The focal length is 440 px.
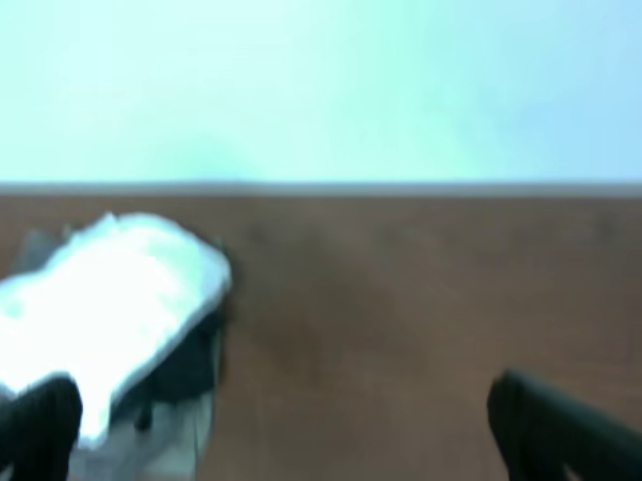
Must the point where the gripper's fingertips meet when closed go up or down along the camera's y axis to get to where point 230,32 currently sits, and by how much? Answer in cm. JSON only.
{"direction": "up", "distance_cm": 27.7}

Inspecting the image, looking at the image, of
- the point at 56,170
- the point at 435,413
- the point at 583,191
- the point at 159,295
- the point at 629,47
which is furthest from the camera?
the point at 583,191

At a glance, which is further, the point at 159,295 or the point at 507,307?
the point at 507,307

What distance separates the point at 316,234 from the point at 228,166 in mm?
173

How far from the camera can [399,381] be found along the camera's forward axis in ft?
1.727

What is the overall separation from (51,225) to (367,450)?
550 millimetres

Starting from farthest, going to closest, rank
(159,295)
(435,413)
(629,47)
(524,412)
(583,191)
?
(583,191)
(629,47)
(435,413)
(159,295)
(524,412)

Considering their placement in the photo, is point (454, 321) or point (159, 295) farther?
point (454, 321)

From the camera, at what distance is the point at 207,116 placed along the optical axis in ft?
1.931

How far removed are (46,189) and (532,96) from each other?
0.741 m

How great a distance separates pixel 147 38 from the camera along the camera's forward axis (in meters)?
0.497

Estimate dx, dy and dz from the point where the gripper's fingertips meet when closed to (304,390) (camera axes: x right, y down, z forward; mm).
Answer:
(-12, 143, 416)

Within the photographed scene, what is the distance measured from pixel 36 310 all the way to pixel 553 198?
2.414ft

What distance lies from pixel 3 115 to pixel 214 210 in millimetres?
320

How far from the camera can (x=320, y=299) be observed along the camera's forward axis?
586 millimetres

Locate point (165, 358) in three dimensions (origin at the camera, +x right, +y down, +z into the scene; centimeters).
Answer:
(-15.7, 11.9, 42.5)

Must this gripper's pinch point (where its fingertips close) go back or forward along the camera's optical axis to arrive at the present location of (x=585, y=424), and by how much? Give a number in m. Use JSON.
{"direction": "back", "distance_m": 0.023}

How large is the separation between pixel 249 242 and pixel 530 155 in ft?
1.454

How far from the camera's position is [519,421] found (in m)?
0.087

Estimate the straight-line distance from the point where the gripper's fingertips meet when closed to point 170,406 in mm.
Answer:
375

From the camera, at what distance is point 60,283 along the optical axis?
42.4 centimetres

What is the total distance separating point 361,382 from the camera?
52.2cm

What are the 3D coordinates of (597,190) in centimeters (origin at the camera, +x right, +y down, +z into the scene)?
(44.7, -8.2, 74.1)

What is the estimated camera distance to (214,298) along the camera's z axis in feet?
1.527

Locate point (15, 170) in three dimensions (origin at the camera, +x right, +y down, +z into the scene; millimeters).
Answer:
(-482, -111, 643)

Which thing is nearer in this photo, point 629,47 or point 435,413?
point 435,413

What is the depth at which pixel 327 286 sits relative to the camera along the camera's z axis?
1.963 ft
